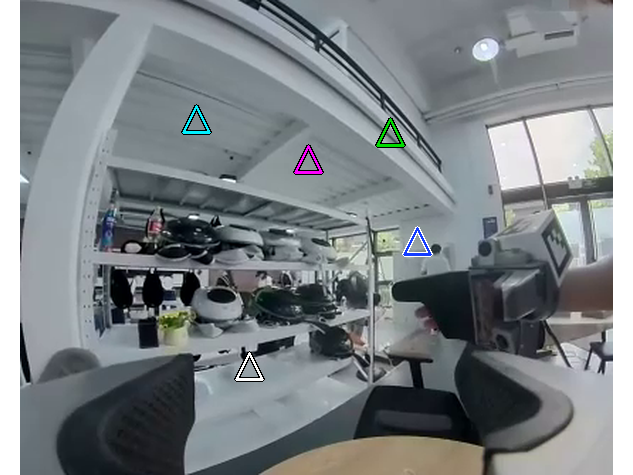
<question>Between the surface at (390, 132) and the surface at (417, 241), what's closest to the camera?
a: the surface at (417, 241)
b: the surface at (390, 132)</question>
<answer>b</answer>
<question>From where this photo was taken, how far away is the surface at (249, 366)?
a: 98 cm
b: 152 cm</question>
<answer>b</answer>
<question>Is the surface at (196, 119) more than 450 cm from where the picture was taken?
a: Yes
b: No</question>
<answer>b</answer>
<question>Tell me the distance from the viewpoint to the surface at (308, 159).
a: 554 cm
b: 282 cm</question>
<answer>b</answer>
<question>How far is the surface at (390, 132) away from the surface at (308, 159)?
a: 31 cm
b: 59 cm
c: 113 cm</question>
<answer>c</answer>
